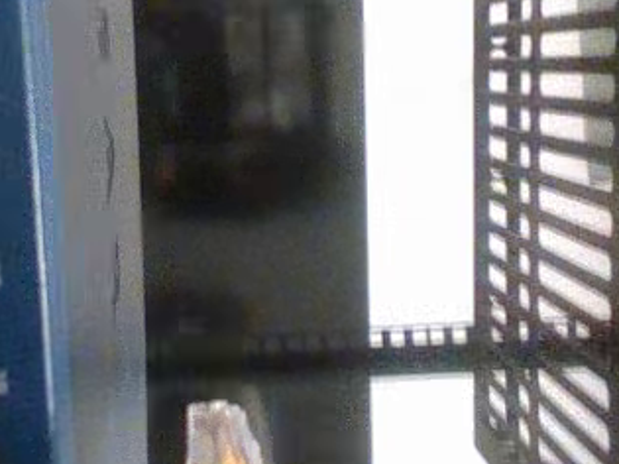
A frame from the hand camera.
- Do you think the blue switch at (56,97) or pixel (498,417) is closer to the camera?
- The blue switch at (56,97).
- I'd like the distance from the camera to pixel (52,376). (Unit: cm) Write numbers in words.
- Fifteen centimetres.
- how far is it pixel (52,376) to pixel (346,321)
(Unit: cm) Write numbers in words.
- Seventy-six centimetres.
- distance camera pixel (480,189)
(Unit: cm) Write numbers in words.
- Fifty-seven centimetres.
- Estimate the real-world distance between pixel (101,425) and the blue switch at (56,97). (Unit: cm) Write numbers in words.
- Seven centimetres.
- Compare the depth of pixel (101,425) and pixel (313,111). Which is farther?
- Pixel (313,111).
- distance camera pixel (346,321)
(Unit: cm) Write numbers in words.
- Ninety-one centimetres.
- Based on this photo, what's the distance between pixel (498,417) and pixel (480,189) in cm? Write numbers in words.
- Eleven centimetres.
